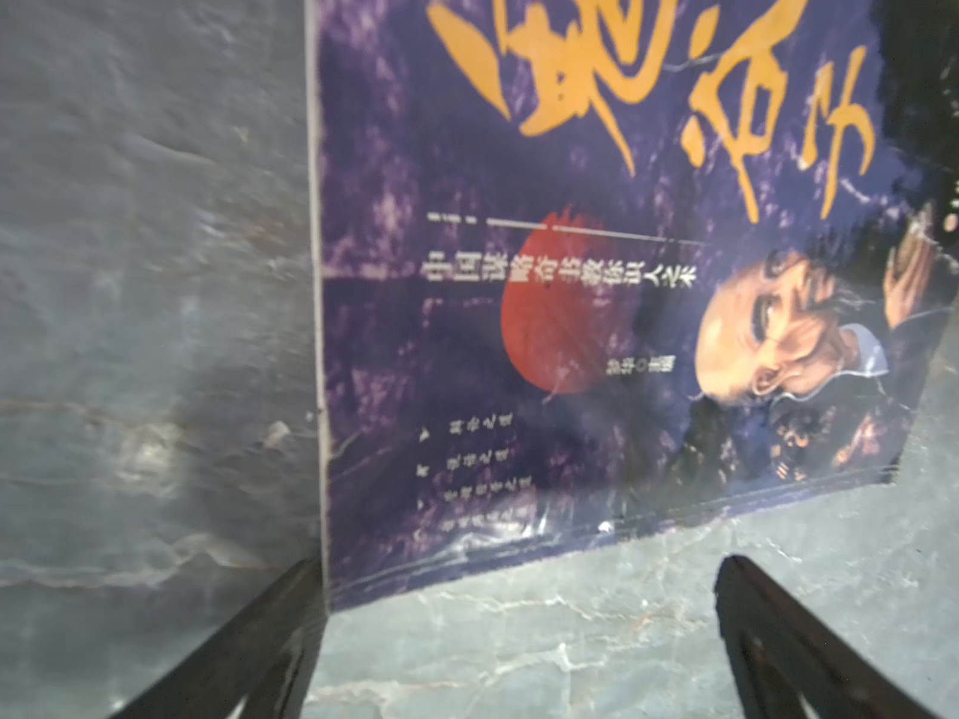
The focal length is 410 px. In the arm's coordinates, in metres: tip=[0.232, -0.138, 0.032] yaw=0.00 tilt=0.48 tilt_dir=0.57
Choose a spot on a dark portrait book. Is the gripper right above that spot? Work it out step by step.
Dark portrait book: at (648, 208)
Where the gripper would land: (484, 543)
Gap right in the image: about 0.044 m
Gap up in the image: about 0.081 m
Image right, in the arm's axes = (cos(yaw), sin(yaw)) = (cos(0.00), sin(0.00)) = (1.000, 0.000)
Image up, in the arm's axes = (-sin(yaw), cos(yaw)) = (0.000, 1.000)
Move = gap right * image right + gap up * image up = 0.044 * (1.000, 0.000) + 0.081 * (0.000, 1.000) = (0.044, 0.081) m
New position = tip + move = (0.232, -0.138) + (0.044, 0.081) = (0.276, -0.057) m
Distance to move = sqrt(0.044^2 + 0.081^2) = 0.092 m
Lined up (within 0.02 m)? 0.092 >= 0.02, so no
